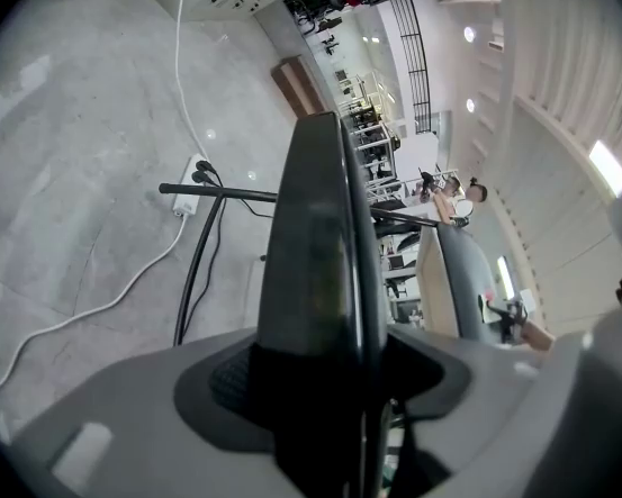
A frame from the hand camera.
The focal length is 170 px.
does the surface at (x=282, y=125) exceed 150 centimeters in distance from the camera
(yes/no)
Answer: no
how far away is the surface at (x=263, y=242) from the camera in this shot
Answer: The camera is separated from the surface at (x=263, y=242) by 74.0 centimeters.
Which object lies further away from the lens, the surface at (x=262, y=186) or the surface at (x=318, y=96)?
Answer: Looking at the surface at (x=262, y=186) and the surface at (x=318, y=96), the one further back is the surface at (x=318, y=96).
